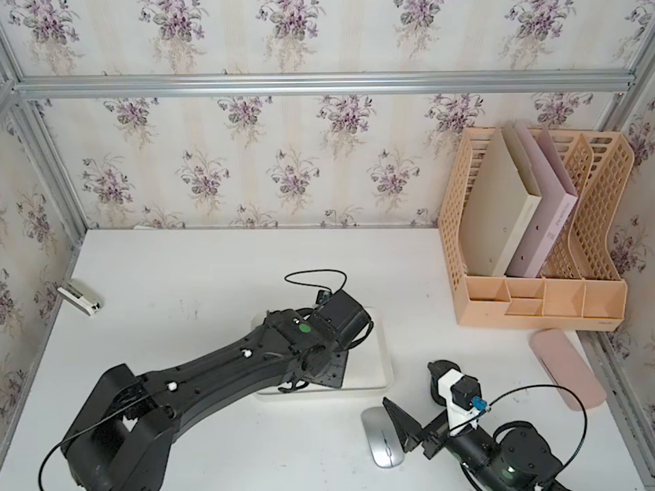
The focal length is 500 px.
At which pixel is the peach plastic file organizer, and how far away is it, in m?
(580, 284), 1.015 m
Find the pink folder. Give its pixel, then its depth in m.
(556, 205), 0.882 m
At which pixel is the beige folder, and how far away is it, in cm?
(498, 203), 101.8 cm
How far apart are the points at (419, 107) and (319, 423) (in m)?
0.67
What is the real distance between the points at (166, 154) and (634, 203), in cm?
100.2
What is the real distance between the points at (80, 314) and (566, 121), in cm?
111.4
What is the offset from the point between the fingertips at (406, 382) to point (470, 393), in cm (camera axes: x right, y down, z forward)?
5.4, -1.5, -13.2
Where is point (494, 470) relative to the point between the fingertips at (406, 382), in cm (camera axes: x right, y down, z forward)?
8.4, 8.2, -13.2
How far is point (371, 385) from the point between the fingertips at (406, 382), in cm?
19.6
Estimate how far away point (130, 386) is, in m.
0.48
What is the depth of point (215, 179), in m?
1.18
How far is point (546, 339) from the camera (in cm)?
101.4
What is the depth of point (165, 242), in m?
1.24
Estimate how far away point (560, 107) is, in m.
1.04
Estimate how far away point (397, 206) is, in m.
1.23
